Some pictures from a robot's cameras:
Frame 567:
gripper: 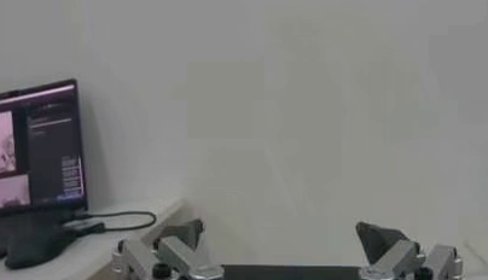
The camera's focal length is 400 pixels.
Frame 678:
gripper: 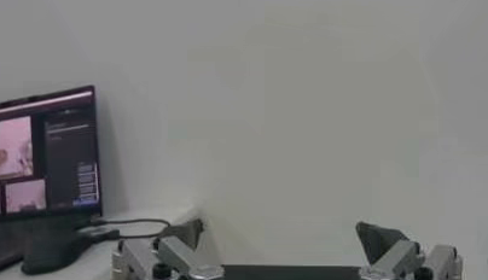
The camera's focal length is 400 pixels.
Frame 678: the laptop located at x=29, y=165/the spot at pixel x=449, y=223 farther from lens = laptop located at x=29, y=165
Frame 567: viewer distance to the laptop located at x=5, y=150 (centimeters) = 85.3
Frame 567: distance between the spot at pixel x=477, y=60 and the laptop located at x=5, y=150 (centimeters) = 92.4
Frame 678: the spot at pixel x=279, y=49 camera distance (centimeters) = 72.4
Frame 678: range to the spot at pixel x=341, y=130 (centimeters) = 69.6
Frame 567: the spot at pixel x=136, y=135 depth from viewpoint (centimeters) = 80.5
